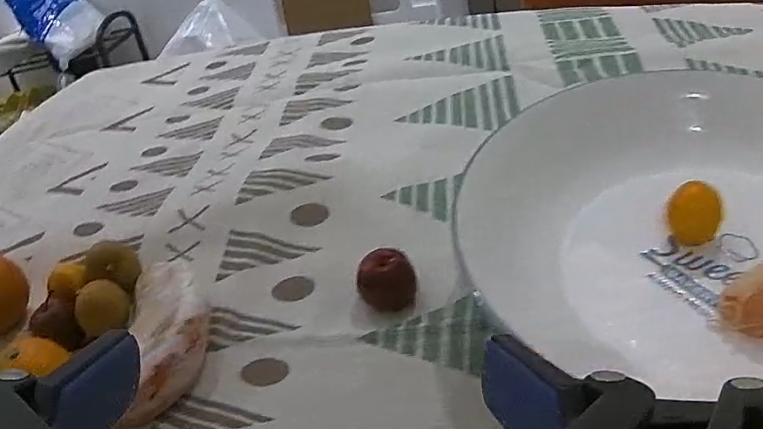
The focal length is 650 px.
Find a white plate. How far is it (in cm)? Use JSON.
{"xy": [534, 168], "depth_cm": 26.8}
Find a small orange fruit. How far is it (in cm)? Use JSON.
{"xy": [695, 210], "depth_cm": 22.3}
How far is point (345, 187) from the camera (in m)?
0.33
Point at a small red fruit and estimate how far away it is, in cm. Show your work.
Position in the image: (385, 277)
Opposite edges: (386, 247), (386, 313)
Apparent size = 313 − 247 = 66 px
Physical size ≈ 2.6 cm
Depth = focal length × physical size ÷ apparent size = 650 × 2.6 ÷ 66 = 25.6 cm
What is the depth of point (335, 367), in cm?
23.6
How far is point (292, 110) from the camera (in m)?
0.42
